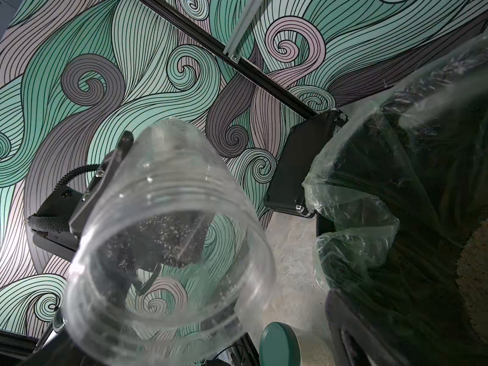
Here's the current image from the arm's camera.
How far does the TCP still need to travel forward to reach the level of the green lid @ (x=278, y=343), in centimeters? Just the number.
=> 13.0
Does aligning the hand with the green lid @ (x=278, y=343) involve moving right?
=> Yes.
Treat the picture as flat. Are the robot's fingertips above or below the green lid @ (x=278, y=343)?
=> Above.
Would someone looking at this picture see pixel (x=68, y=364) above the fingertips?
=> No.
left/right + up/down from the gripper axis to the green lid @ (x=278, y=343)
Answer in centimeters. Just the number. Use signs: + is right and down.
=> 9.6, 28.9
